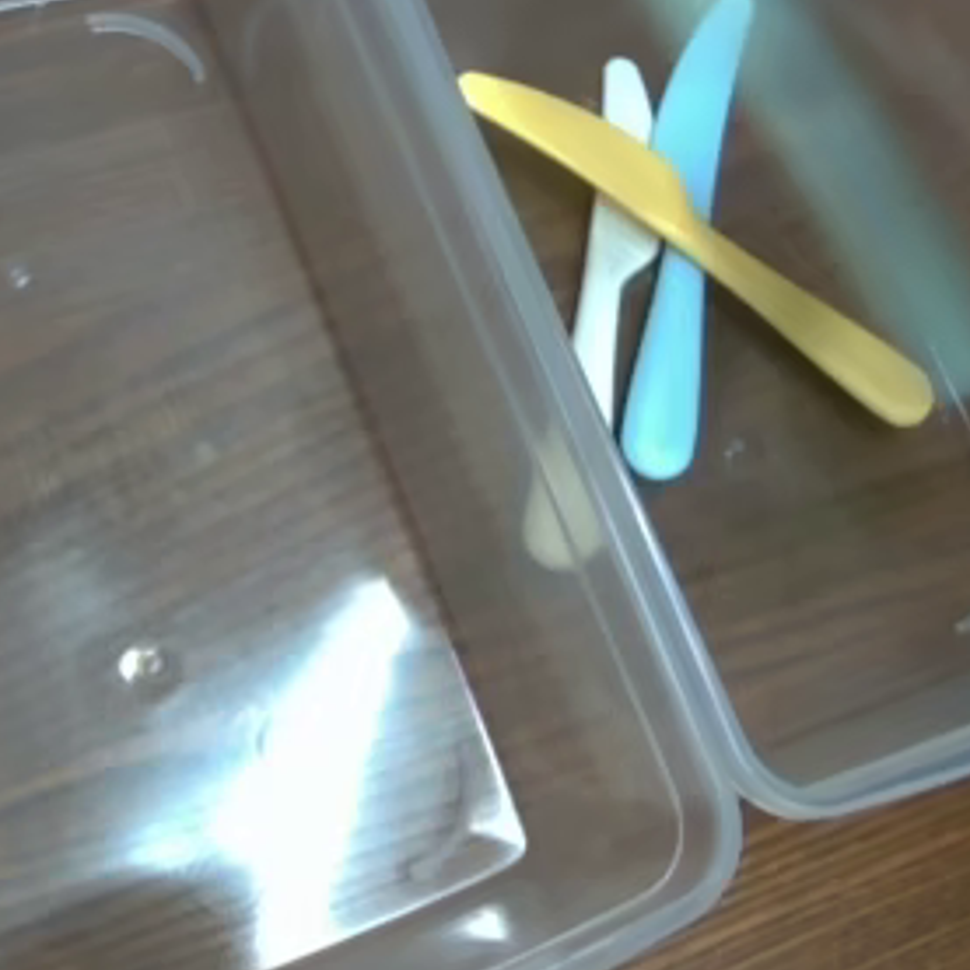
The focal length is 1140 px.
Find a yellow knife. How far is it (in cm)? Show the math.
Location: (544, 120)
Opposite edges: (492, 77), (931, 408)
Size in pixels = sqrt((931 - 492)^2 + (408 - 77)^2) = 550 px
True size ≈ 16.9 cm
Depth = focal length * true size / size in pixels = 1140 * 16.9 / 550 = 35.0 cm
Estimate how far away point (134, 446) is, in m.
0.32
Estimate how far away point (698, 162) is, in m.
0.36
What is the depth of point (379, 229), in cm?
28.8
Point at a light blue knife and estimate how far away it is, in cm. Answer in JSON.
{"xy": [702, 92], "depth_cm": 36.6}
